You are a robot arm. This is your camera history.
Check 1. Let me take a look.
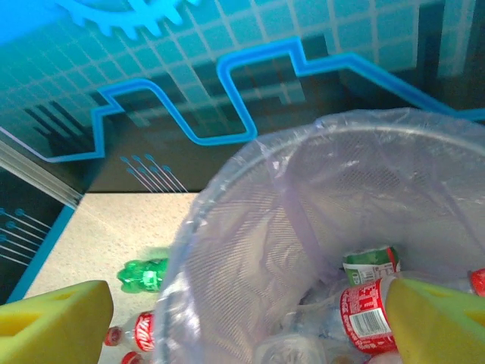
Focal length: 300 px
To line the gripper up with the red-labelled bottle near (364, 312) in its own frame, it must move 152 mm down.
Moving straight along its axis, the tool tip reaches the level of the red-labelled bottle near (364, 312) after 122 mm.
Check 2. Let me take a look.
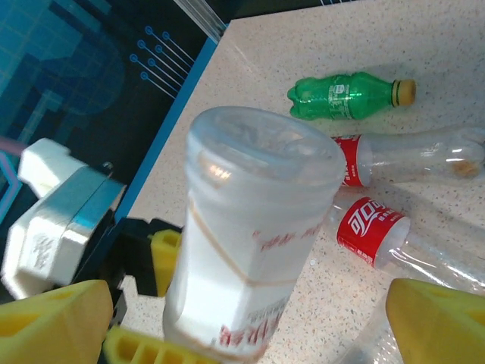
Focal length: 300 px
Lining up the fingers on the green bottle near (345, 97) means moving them 124 mm to the right and 7 mm up.
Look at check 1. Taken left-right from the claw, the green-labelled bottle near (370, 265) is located 138 mm to the right.
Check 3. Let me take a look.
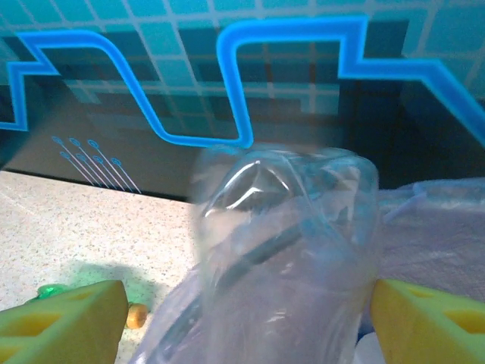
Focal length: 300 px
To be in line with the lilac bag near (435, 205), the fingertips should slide 79 mm to the right.
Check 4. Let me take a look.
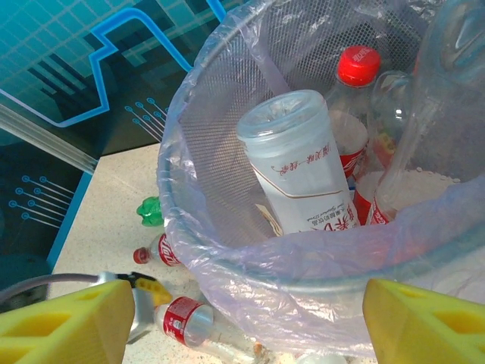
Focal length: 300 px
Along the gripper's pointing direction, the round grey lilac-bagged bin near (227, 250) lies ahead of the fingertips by 71 mm.
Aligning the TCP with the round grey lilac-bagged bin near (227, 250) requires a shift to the left.
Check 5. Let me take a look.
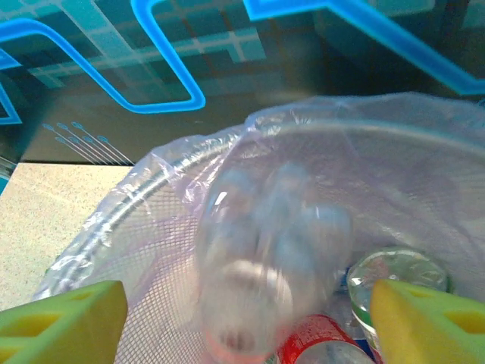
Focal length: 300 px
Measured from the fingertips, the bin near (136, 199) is 85 mm away.
